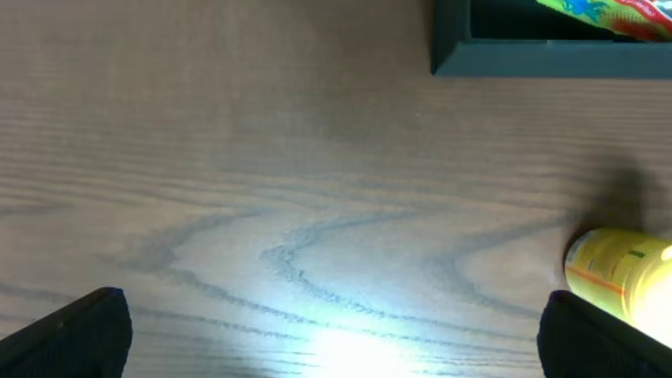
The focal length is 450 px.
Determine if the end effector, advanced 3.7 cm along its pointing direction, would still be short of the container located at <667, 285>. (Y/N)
Y.

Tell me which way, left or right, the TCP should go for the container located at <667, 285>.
Right.

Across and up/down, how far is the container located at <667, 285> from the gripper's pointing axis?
16.0 cm to the right; 7.5 cm down.

